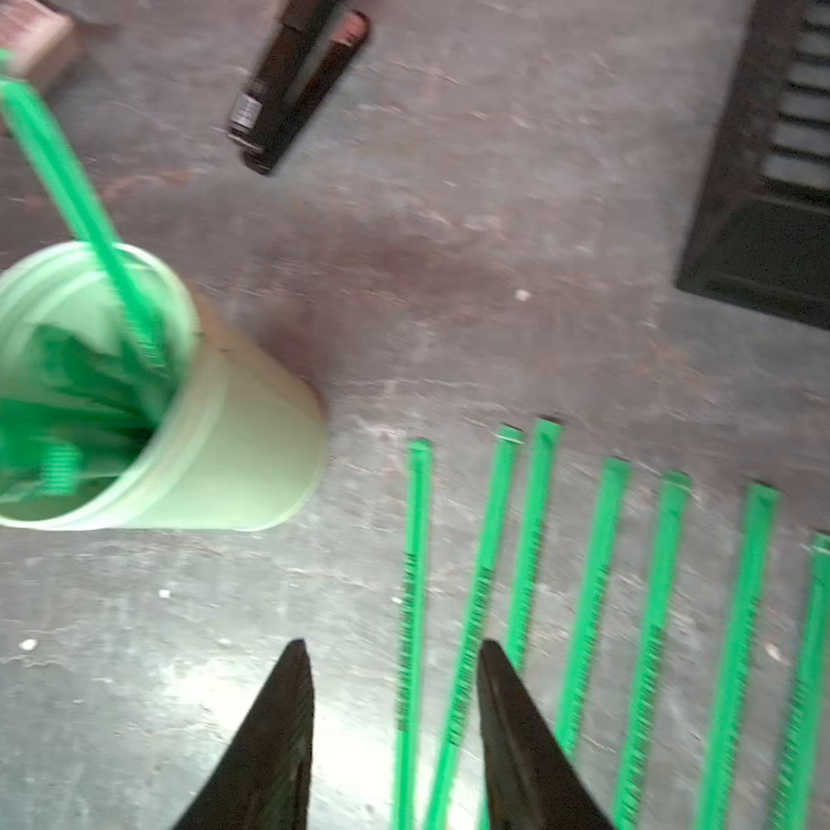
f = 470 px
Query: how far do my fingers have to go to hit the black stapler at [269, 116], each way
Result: left: 9.8 centimeters / up: 11.3 centimeters / forward: 33.5 centimeters
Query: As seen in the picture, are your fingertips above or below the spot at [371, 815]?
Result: above
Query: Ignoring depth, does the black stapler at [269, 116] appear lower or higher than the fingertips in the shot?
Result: higher
